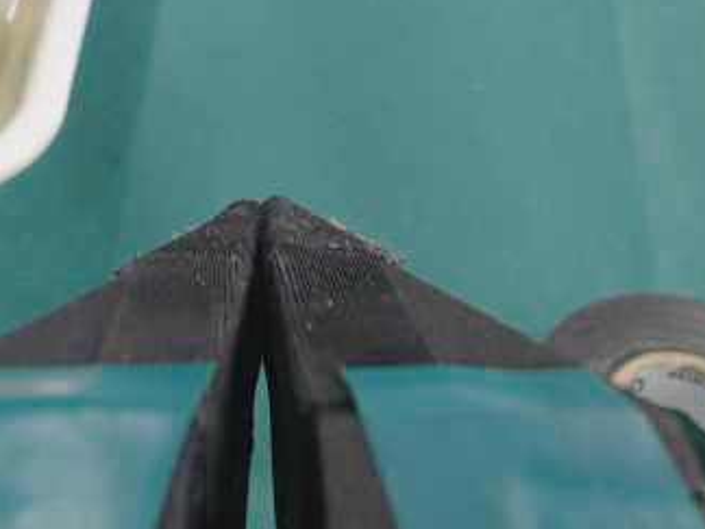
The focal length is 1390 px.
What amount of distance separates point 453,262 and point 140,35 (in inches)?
4.16

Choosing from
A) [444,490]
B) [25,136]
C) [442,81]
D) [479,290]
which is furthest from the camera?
[442,81]

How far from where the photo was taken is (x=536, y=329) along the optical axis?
0.321 meters

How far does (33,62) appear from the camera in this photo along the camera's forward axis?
302 mm

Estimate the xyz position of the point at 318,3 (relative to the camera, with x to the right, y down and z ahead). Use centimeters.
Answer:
(-0.9, -7.3, 38.3)

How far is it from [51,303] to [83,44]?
0.088m

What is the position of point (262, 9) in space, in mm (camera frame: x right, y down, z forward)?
(-25, -70, 377)

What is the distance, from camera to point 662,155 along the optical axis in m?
0.365

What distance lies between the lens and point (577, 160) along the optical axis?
35.8 centimetres

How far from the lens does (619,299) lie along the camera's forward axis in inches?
12.18

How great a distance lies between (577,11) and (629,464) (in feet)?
1.099

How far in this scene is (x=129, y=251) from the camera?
316 mm

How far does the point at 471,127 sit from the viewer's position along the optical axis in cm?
36.0

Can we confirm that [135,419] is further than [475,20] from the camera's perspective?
No

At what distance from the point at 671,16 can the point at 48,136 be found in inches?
7.78

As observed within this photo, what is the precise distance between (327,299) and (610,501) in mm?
39

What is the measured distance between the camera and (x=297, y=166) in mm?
341

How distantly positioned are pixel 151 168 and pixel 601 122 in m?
0.120

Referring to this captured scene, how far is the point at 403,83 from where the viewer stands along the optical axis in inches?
14.42

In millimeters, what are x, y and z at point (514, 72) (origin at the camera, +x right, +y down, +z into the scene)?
(44, -52, 377)

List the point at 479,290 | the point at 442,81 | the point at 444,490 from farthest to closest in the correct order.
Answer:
the point at 442,81 → the point at 479,290 → the point at 444,490

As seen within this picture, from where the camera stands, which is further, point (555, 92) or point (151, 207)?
point (555, 92)

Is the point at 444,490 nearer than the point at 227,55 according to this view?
Yes
